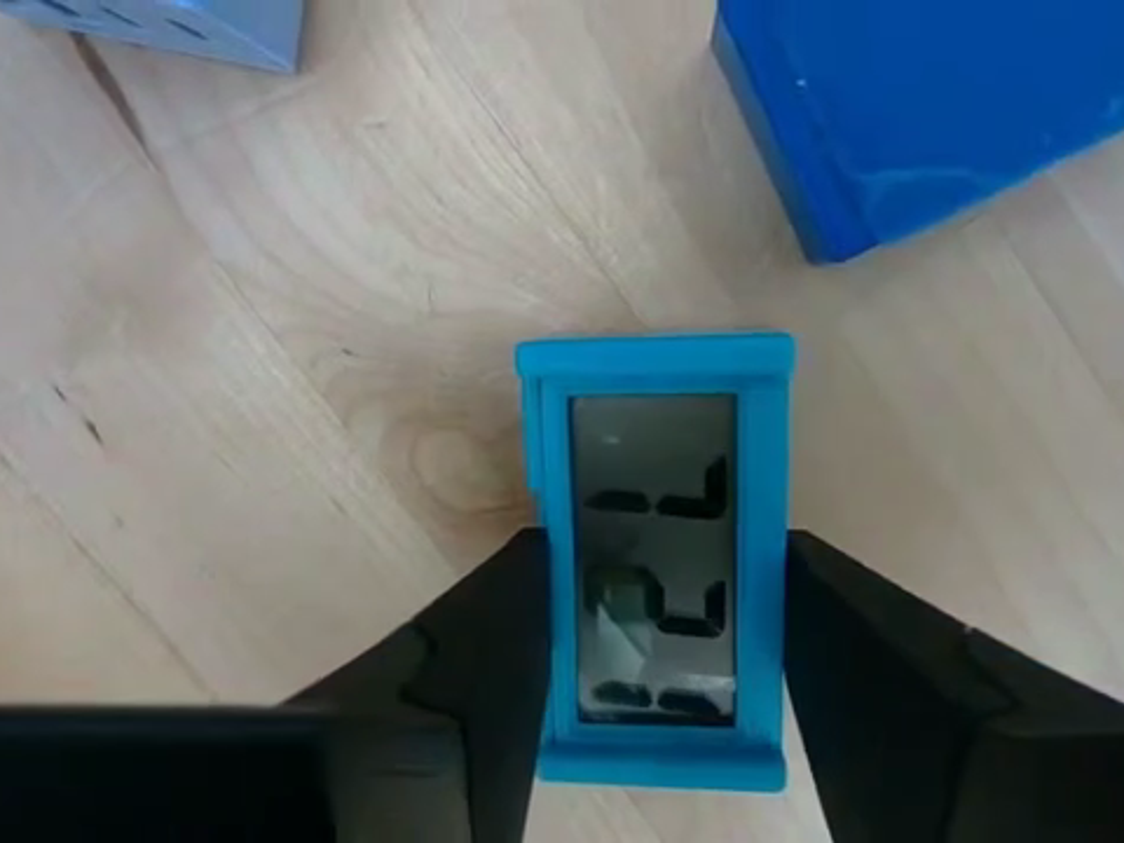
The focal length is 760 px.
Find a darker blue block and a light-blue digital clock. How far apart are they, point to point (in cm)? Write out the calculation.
Darker blue block: at (914, 97), depth ≈ 9.1 cm
Light-blue digital clock: at (654, 410), depth ≈ 10.1 cm
Gap in the image plane ≈ 4.8 cm
Depth gap = 10.1 - 9.1 = 1.0 cm
Total distance = sqrt(gap in the image plane^2 + depth gap^2) = sqrt(4.8^2 + 1.0^2) = 4.9 cm
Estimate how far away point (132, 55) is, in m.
0.113
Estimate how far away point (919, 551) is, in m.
0.115
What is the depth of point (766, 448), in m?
0.097
